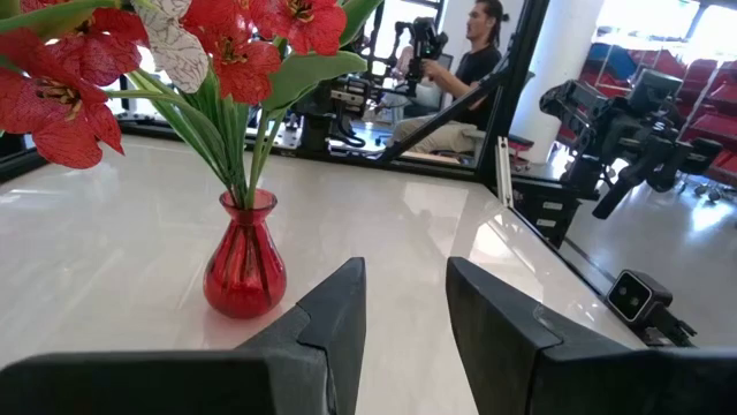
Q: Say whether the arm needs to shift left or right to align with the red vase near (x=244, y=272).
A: The red vase near (x=244, y=272)? left.
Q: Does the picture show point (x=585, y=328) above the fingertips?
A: No.
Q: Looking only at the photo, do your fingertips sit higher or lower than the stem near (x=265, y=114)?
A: The fingertips are lower in the photo.
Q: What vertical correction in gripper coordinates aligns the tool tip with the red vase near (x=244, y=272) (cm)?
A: You'd move 9.5 cm down.
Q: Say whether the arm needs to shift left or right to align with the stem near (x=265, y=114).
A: The stem near (x=265, y=114)? left.
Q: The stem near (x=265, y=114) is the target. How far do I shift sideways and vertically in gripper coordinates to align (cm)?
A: You'd move 7.0 cm left and 3.5 cm up.
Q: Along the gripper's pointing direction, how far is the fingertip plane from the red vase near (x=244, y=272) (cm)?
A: Roughly 17.1 cm ahead of the tips.
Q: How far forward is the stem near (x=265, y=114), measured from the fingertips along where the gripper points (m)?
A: 0.117 m in the pointing direction.
